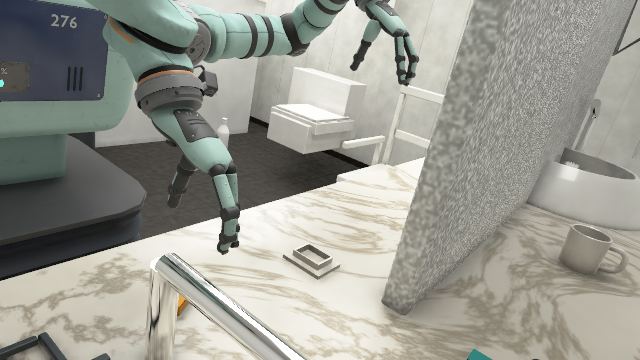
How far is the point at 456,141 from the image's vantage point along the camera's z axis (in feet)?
1.554

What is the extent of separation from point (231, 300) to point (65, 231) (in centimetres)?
37.4

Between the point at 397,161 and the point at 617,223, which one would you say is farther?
the point at 397,161

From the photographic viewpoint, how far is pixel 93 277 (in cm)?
50.4

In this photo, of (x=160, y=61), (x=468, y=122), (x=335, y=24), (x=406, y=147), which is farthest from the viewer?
(x=335, y=24)

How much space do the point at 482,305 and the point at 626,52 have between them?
2874 mm

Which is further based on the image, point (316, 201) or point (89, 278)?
point (316, 201)

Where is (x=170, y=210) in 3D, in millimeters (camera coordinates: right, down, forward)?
(-903, 184, 2497)

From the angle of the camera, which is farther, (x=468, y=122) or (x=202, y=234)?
(x=202, y=234)

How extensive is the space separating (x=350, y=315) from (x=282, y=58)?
4.185 meters

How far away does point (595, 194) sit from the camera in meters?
1.090

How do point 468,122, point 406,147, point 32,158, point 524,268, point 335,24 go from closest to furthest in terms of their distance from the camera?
point 468,122 → point 32,158 → point 524,268 → point 406,147 → point 335,24

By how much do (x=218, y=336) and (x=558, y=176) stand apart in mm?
1027

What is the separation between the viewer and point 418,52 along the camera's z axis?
3509mm

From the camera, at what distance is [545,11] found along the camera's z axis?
0.540 metres

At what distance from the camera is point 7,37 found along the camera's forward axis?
502 millimetres

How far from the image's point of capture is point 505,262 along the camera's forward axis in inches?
30.30

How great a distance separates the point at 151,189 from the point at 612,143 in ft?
10.161

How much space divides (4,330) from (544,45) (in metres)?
0.756

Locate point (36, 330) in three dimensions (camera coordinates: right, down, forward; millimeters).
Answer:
(-284, 151, 414)

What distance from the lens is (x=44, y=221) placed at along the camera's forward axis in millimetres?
561

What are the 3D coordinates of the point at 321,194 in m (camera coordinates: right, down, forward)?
(0.003, 0.031, 0.896)

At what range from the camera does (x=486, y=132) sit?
21.02 inches
